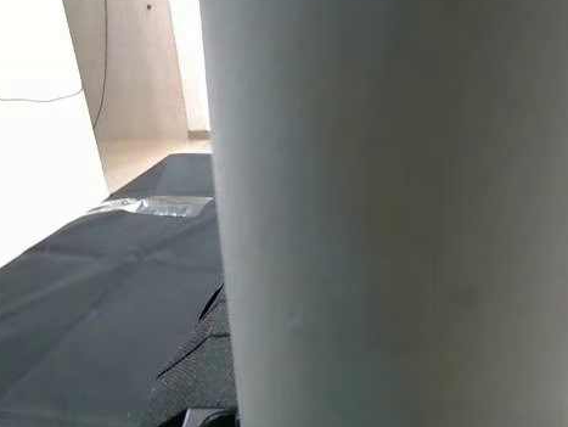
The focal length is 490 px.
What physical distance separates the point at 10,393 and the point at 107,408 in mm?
72

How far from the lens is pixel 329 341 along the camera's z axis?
54 mm

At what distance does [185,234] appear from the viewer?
50.5 centimetres

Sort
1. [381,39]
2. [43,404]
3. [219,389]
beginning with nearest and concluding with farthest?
[381,39], [219,389], [43,404]

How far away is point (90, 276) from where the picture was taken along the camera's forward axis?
17.65 inches

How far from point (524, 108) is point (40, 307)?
43.9 cm

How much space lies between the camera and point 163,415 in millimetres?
64

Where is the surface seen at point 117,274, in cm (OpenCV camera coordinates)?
(-14.6, 5.4, 44.8)

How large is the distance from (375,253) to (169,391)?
0.118 feet

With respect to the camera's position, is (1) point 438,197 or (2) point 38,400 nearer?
(1) point 438,197

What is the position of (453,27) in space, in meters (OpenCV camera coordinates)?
(0.014, -0.016, 0.040)

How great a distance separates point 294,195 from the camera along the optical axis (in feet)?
0.16

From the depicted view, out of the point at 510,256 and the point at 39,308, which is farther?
the point at 39,308

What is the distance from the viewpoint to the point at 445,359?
51 millimetres

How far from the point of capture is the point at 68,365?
34.8 cm

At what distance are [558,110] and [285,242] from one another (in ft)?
0.10

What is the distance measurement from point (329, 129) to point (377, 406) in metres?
0.03

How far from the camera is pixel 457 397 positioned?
5.3cm

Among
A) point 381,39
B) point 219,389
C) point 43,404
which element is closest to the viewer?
point 381,39

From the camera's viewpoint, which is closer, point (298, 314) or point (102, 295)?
point (298, 314)

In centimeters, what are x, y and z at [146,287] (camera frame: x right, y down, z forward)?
(-11.5, 6.3, 42.5)

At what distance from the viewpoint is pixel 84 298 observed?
1.376 feet
